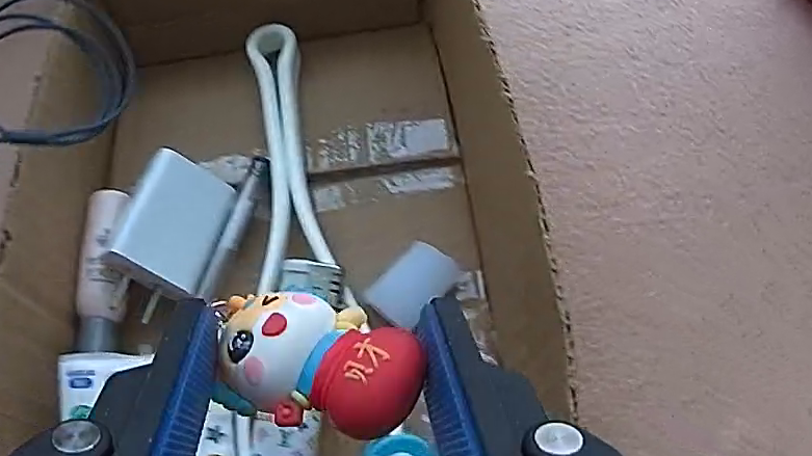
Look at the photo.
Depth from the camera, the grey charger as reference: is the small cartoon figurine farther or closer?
Closer

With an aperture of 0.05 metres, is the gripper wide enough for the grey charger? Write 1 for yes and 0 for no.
1

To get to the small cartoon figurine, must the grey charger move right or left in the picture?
Right

